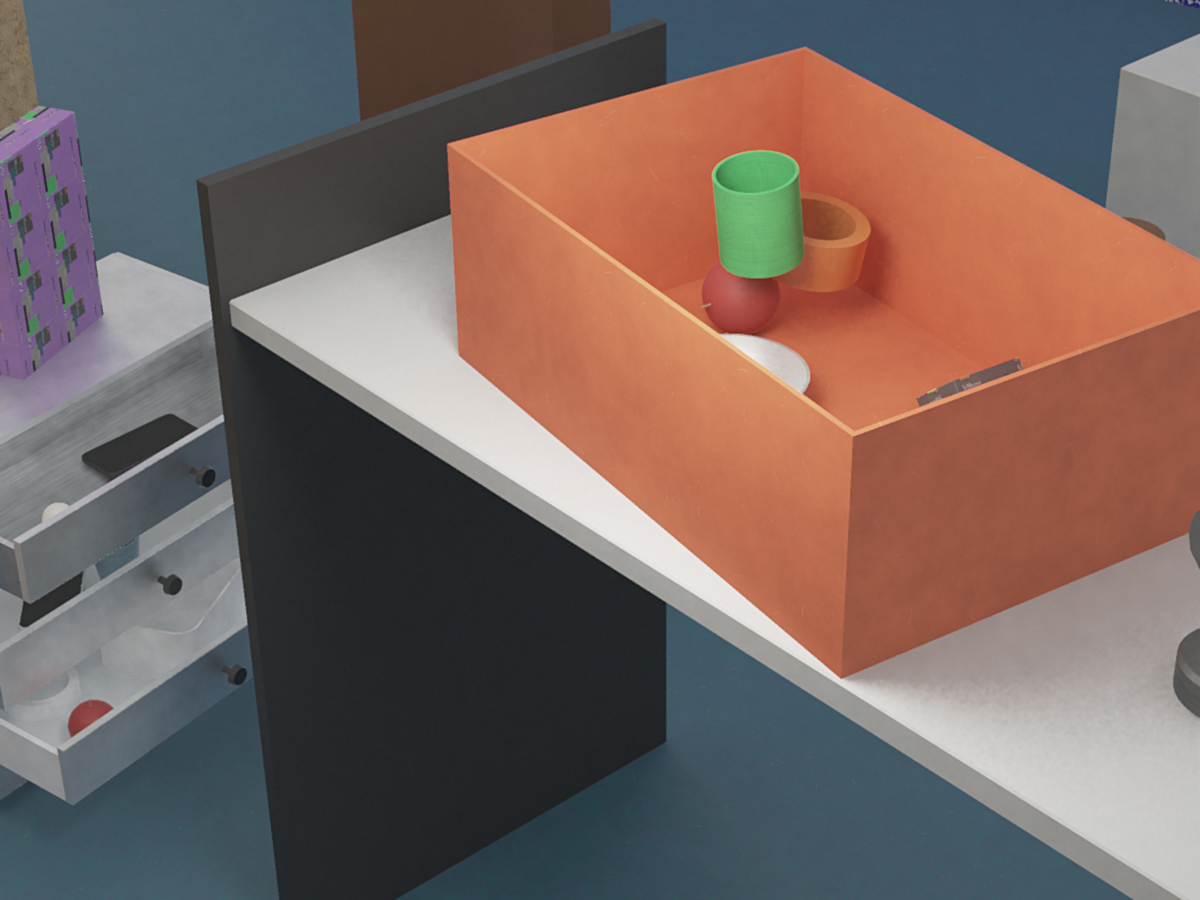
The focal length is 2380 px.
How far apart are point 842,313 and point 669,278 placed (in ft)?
0.58

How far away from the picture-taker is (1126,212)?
4.17 meters

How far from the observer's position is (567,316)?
204.6 centimetres

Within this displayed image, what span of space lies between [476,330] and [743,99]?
13.93 inches

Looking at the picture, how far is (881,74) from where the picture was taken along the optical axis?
502.6 centimetres

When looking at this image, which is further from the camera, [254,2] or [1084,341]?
[254,2]

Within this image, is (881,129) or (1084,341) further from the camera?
(881,129)

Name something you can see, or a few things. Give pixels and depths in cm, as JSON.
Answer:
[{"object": "mug", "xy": [758, 214], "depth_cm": 211.1}]

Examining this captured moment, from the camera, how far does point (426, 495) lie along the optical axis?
8.745 ft

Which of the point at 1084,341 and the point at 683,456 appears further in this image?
the point at 1084,341

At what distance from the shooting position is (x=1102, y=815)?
169.5 centimetres

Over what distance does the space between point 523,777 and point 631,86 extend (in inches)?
35.31

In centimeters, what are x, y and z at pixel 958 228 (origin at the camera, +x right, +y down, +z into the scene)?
(33.0, -20.4, 219.4)

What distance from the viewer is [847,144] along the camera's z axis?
2.31m

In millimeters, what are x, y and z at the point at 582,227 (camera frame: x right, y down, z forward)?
(-17, -212, 2270)

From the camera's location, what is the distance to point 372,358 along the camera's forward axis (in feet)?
7.43

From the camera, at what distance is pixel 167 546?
305.0cm

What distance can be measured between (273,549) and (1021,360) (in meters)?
0.84
